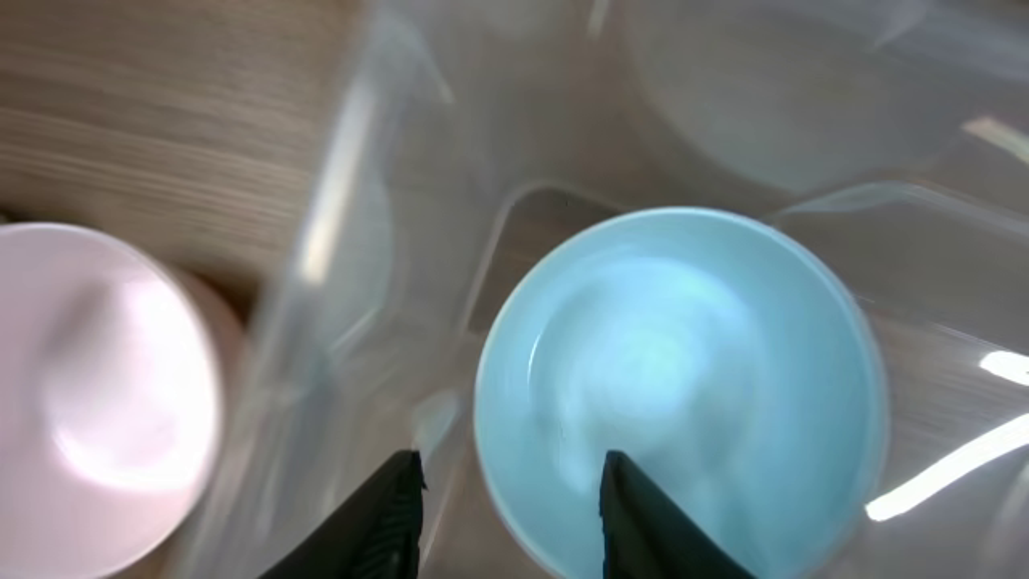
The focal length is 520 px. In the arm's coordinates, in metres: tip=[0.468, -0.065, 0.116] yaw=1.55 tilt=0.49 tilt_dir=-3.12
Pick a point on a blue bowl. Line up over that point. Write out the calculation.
Blue bowl: pixel (680, 353)
Where the gripper would land: (517, 393)
Gap right in the picture ≈ 0.060 m
Gap up in the picture ≈ 0.015 m
Picture right, in the arm's axes = (cos(yaw), sin(yaw)) = (cos(1.55), sin(1.55)) = (0.021, 1.000)
Picture up, in the arm's axes = (-sin(yaw), cos(yaw)) = (-1.000, 0.021)
Move = gap right * picture right + gap up * picture up = 0.060 * (0.021, 1.000) + 0.015 * (-1.000, 0.021) = (-0.014, 0.060) m
Goal = tip + move = (0.468, -0.065) + (-0.014, 0.060) = (0.454, -0.005) m
Length of the move = sqrt((-0.014)^2 + 0.060^2) = 0.062 m
Lined up already (within 0.02 m)? 0.062 >= 0.02, so no
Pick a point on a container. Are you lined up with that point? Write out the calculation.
Container: pixel (824, 118)
Where the gripper would land: (517, 393)
Gap right in the picture ≈ 0.125 m
Gap up in the picture ≈ 0.110 m
Picture right, in the arm's axes = (cos(yaw), sin(yaw)) = (cos(1.55), sin(1.55)) = (0.021, 1.000)
Picture up, in the arm's axes = (-sin(yaw), cos(yaw)) = (-1.000, 0.021)
Move = gap right * picture right + gap up * picture up = 0.125 * (0.021, 1.000) + 0.110 * (-1.000, 0.021) = (-0.107, 0.127) m
Goal = tip + move = (0.468, -0.065) + (-0.107, 0.127) = (0.361, 0.062) m
Length of the move = sqrt((-0.107)^2 + 0.127^2) = 0.166 m
Lined up (within 0.02 m)? 0.166 >= 0.02, so no
